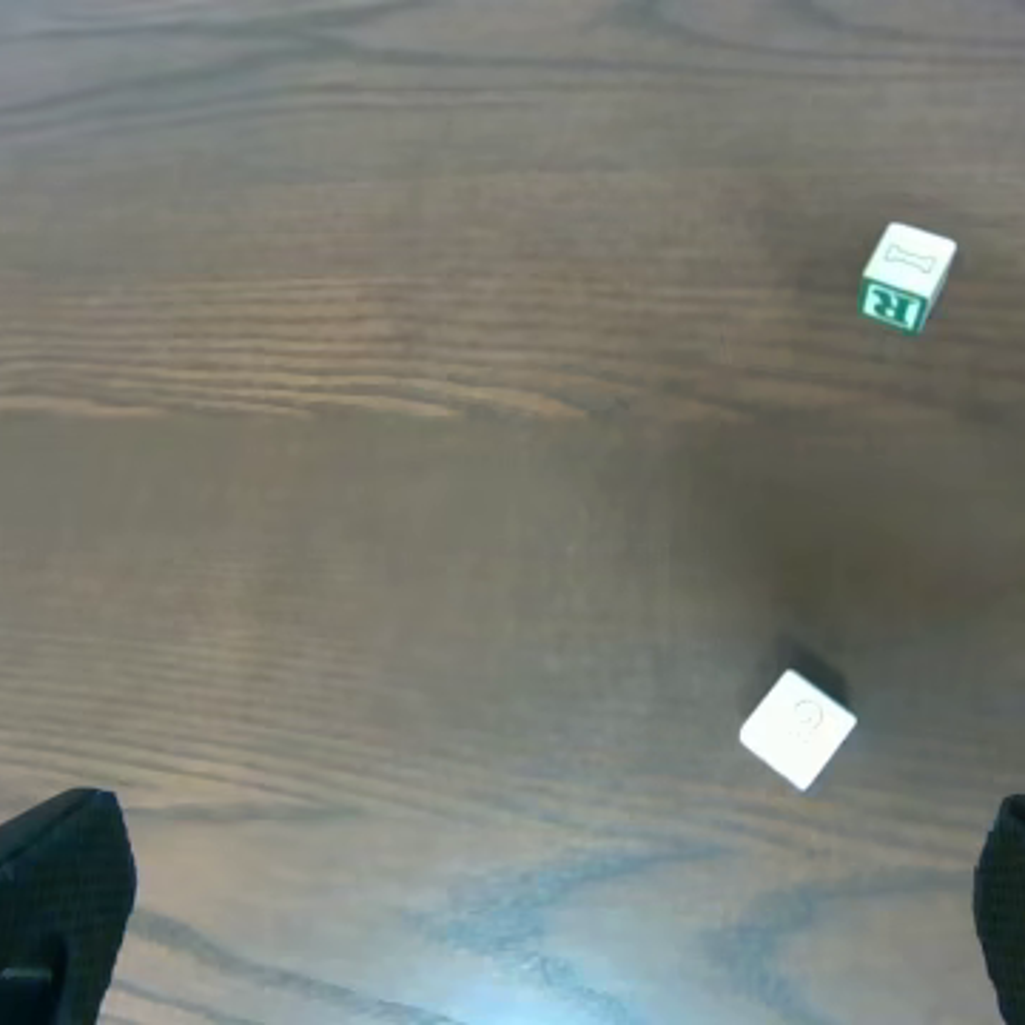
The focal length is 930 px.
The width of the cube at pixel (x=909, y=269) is 3.0 centimeters.
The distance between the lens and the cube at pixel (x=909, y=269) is 38.6 centimeters.
